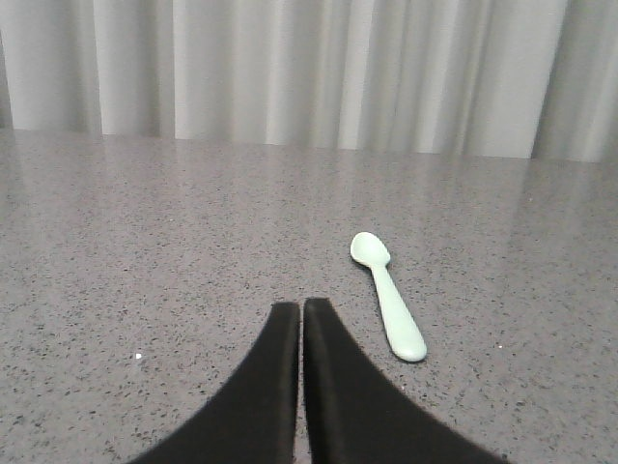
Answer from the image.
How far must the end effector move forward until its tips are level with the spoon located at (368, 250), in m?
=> 0.258 meters
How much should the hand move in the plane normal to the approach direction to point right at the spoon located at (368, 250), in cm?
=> 6.3 centimeters to the right / 10.6 centimeters down
